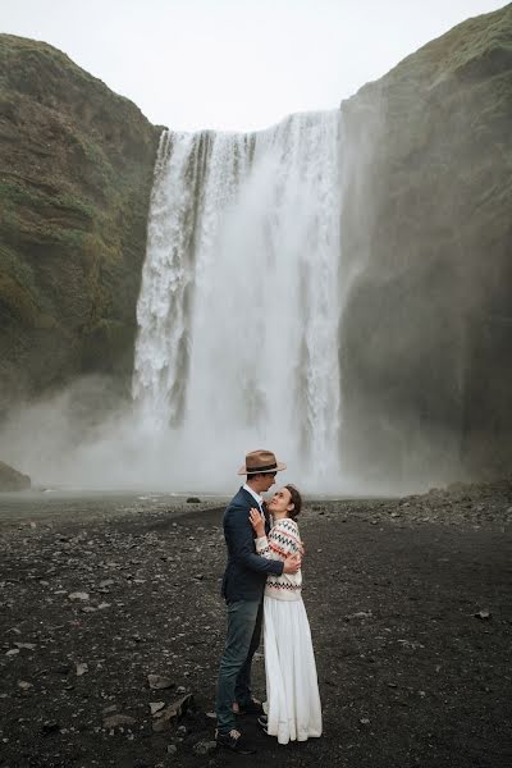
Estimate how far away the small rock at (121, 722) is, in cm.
444.5
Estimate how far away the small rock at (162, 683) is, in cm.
517.2
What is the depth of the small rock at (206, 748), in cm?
411.3
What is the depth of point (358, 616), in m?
7.328
